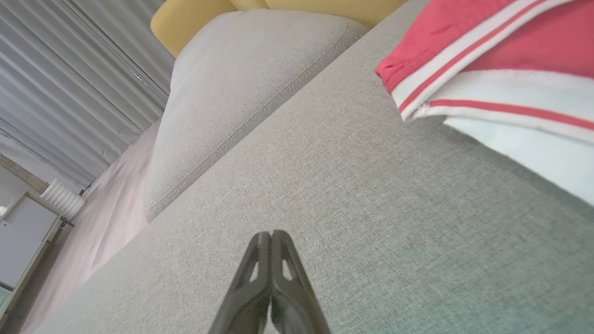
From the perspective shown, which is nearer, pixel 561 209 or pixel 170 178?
pixel 561 209

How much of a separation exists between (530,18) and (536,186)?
6.7 centimetres

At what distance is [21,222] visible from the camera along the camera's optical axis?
220.0cm

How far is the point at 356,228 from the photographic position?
174 millimetres

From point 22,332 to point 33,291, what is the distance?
0.516 metres

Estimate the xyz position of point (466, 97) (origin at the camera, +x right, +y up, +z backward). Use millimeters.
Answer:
(78, 31, -158)

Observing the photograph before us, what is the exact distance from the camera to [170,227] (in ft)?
1.056

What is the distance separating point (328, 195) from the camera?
206 millimetres

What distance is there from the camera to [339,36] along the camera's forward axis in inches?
22.21

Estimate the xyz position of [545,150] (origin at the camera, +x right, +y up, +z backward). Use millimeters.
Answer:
(96, 6, -131)

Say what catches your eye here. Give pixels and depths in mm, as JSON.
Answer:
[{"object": "garment", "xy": [548, 57], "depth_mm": 134}]

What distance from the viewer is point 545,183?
0.139 m

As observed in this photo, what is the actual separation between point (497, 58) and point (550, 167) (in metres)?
0.052

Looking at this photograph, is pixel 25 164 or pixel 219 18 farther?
pixel 25 164

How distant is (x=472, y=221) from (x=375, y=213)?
4.6 centimetres

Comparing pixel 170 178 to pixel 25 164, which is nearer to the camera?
pixel 170 178

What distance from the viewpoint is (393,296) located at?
0.450 ft

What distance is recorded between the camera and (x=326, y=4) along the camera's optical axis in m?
0.761
